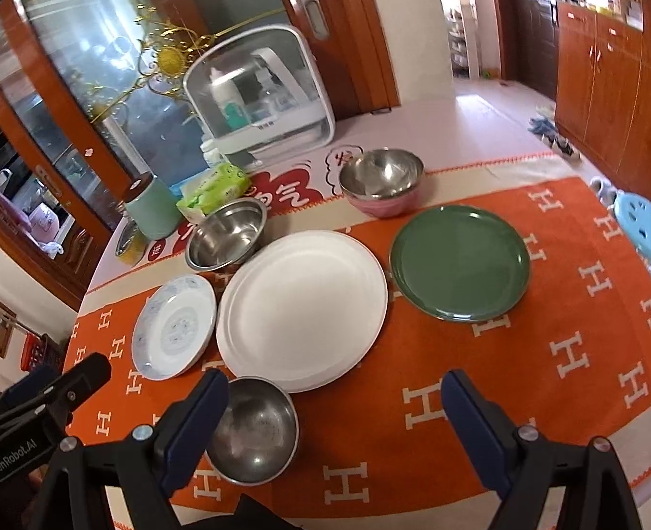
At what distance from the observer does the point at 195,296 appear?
1.409 ft

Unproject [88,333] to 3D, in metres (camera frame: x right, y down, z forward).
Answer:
(-0.547, 0.142, 0.501)

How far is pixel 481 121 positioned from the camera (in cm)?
52.1

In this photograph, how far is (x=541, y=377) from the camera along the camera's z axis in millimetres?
225

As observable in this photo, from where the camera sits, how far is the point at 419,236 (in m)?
0.367

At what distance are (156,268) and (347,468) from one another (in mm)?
516

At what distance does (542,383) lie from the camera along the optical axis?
0.221m

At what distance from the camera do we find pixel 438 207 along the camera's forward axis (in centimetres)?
37.8

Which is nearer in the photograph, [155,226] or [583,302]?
[583,302]

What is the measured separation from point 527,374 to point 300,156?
579mm

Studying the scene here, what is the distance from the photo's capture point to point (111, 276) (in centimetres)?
60.0

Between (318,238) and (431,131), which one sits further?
(431,131)

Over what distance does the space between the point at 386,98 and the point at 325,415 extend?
698 millimetres

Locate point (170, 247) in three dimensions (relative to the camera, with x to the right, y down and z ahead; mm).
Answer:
(-330, -42, 565)

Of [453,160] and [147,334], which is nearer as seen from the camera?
[147,334]

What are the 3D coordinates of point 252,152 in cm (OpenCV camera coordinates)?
(-15.9, -24.5, 59.1)

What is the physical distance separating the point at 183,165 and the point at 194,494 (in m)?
0.777

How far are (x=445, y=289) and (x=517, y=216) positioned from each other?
173 mm

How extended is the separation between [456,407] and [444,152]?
497 millimetres

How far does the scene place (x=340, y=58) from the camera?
566 mm

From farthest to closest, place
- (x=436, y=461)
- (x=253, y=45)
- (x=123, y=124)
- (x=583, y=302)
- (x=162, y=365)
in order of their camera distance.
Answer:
1. (x=123, y=124)
2. (x=253, y=45)
3. (x=162, y=365)
4. (x=583, y=302)
5. (x=436, y=461)

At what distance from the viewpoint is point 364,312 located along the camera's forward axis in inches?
13.04

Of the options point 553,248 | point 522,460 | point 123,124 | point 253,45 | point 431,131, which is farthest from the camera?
point 123,124
